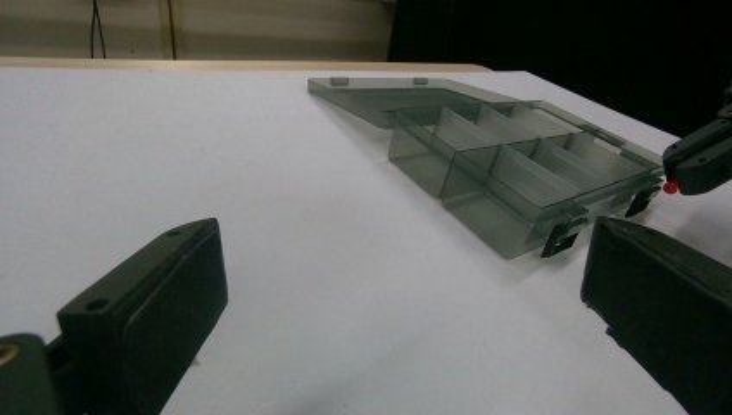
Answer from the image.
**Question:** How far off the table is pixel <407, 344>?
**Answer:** 0 millimetres

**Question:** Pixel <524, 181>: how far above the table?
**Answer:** 27 millimetres

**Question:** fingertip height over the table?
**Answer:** 69 millimetres

